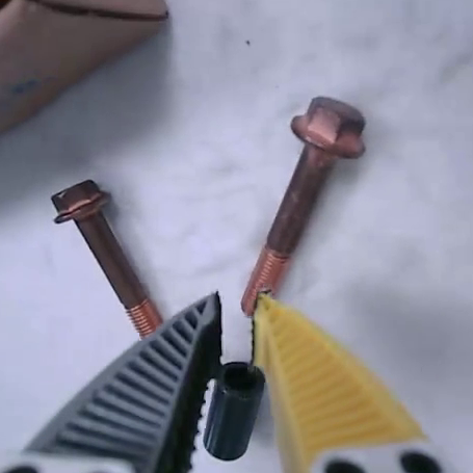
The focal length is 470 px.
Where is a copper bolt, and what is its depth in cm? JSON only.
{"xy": [304, 208], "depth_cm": 13.6}
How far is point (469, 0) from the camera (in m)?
0.110
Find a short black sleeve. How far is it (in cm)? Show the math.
Position in the image: (233, 411)
Edge pixels: (221, 460), (245, 363)
Apparent size = √((245 − 221)² + (460 − 363)²) = 100 px
True size ≈ 3.8 cm
Depth = focal length × true size ÷ apparent size = 470 × 3.8 ÷ 100 = 17.9 cm
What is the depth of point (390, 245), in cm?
13.8
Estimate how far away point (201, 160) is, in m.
0.151
